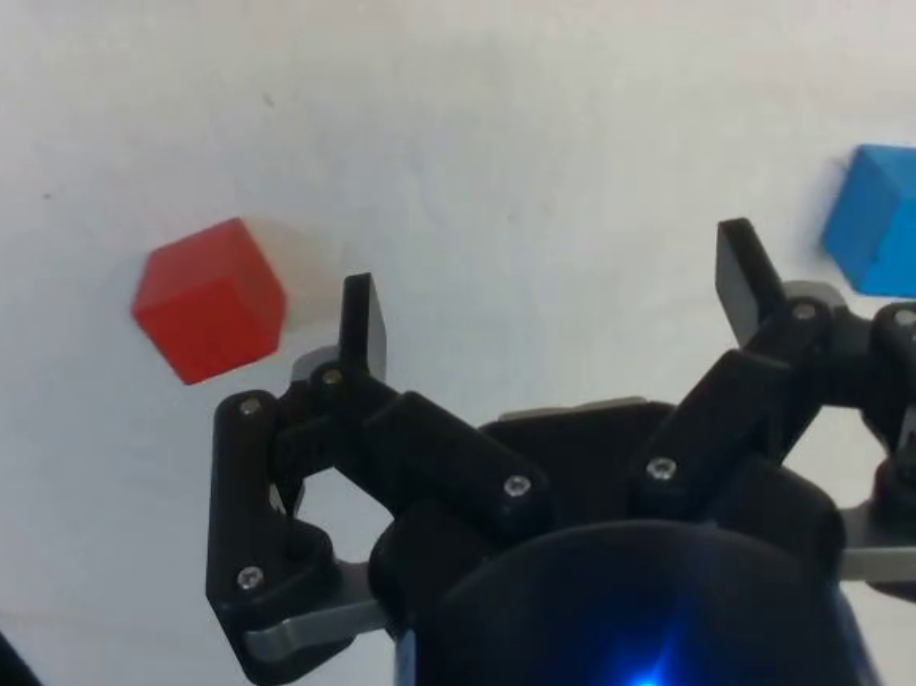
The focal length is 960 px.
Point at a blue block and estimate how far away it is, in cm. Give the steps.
Position in the image: (874, 221)
Edges: (869, 144), (869, 295)
Apparent span = 295 - 144 = 151 px
Real span ≈ 6.7 cm
Depth = focal length × real span / apparent span = 960 × 6.7 / 151 = 42.6 cm
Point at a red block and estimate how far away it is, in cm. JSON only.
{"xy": [208, 298], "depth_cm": 42.0}
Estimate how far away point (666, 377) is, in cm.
52.0
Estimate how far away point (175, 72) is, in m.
0.406
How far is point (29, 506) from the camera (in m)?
0.577
